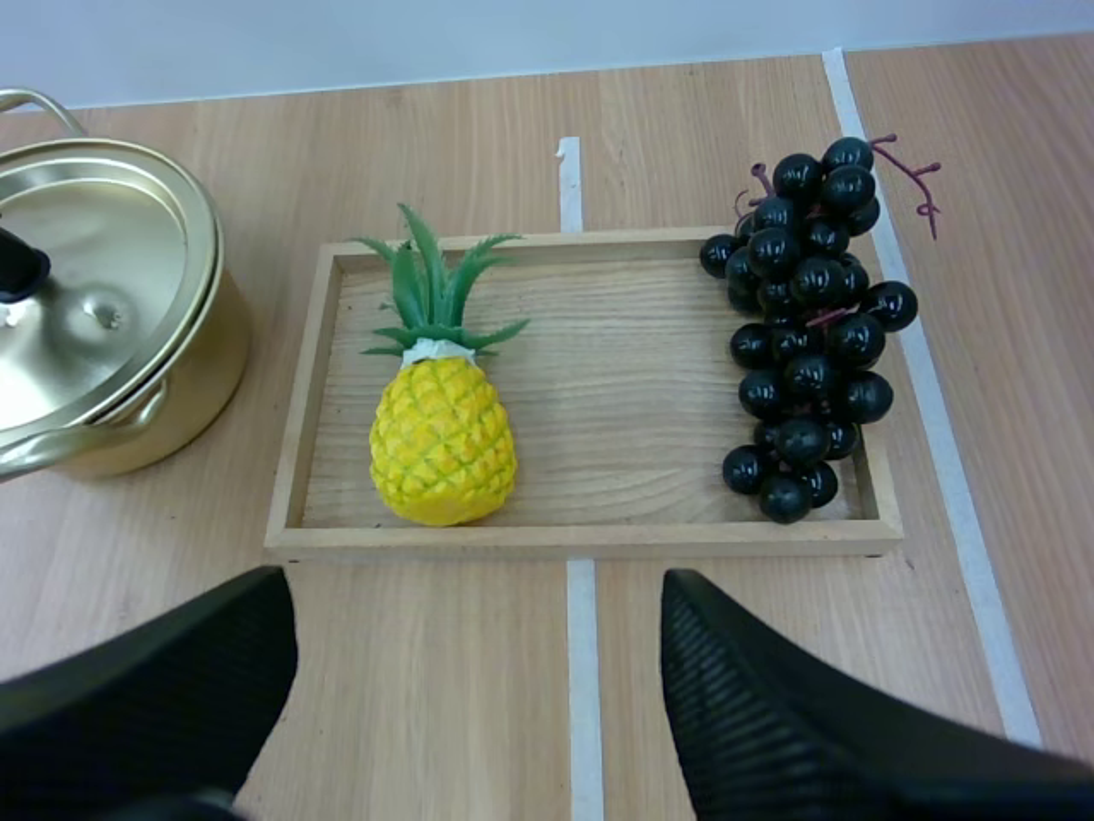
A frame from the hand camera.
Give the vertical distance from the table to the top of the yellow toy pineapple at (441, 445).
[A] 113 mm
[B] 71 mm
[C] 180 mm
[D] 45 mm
B
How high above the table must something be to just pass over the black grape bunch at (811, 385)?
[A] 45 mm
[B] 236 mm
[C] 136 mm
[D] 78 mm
D
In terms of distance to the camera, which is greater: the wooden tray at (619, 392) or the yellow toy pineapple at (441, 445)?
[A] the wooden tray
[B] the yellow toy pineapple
A
